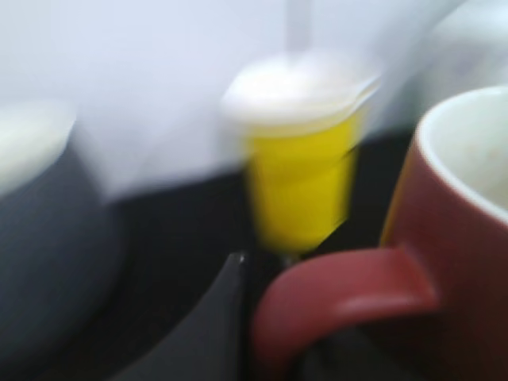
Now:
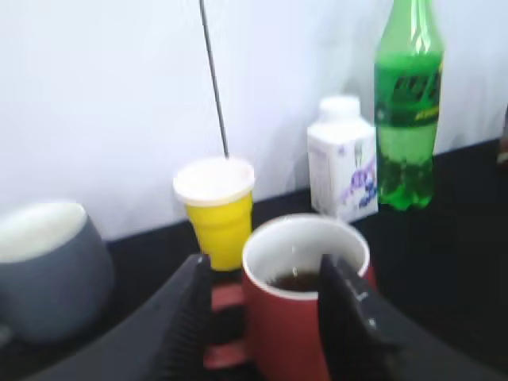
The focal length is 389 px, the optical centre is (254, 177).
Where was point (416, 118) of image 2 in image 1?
out of view
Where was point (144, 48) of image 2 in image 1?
out of view
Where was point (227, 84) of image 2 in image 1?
out of view
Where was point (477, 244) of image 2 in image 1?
out of view
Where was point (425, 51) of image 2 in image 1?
out of view
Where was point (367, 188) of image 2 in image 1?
out of view
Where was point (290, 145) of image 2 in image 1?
[390, 66]
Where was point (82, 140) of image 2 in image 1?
[71, 30]
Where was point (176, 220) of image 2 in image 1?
[213, 174]
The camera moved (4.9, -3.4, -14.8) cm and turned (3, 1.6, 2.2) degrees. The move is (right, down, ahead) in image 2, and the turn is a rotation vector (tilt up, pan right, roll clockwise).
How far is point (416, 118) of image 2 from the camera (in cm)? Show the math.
Match in image 1: out of view, so can't triangulate
Depth ≈ 36.3 cm
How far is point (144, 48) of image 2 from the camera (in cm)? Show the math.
Match in image 1: out of view, so can't triangulate
Depth ≈ 36.3 cm
